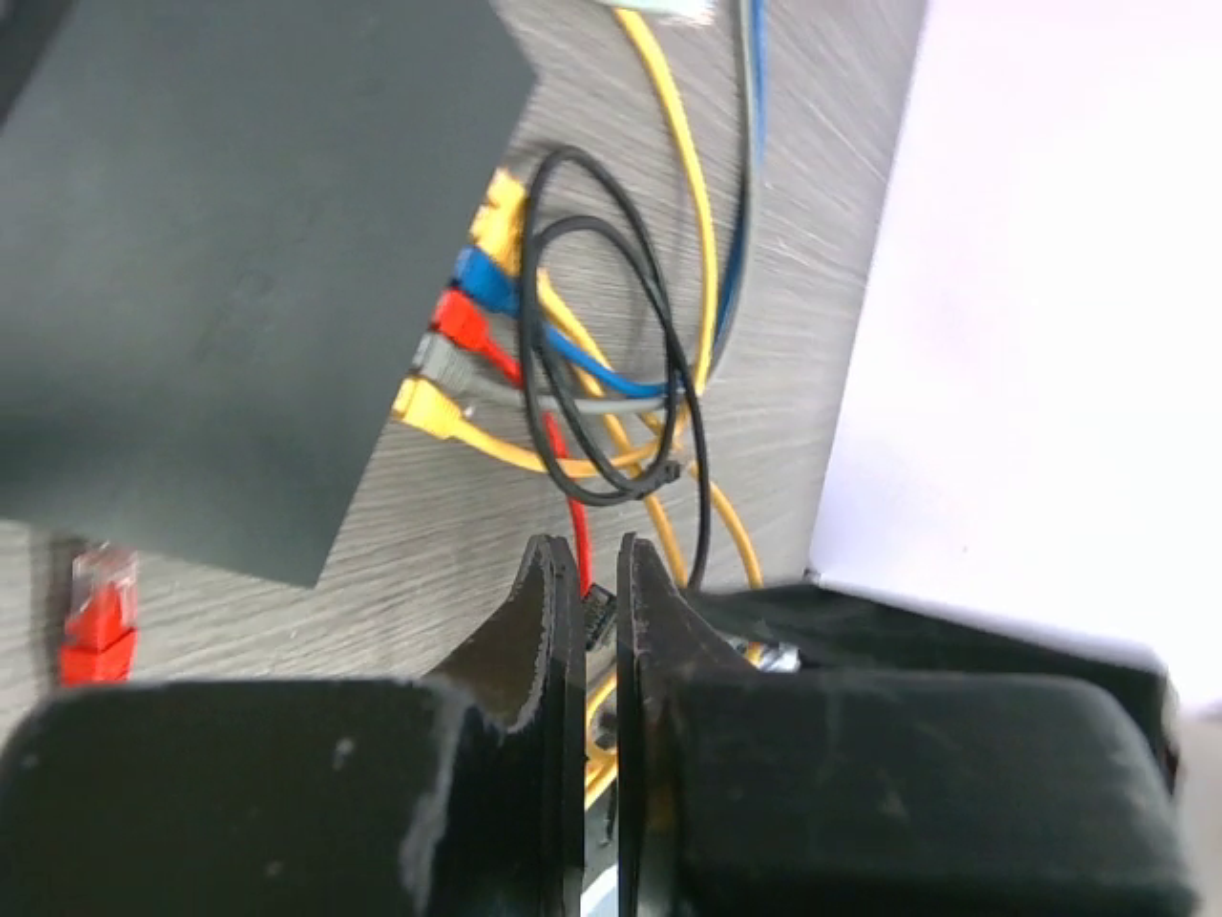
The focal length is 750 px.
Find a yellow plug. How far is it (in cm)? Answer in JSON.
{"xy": [499, 218], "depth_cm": 22.7}
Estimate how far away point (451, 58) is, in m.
0.186
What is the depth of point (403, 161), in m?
0.181
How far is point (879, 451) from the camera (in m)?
0.711
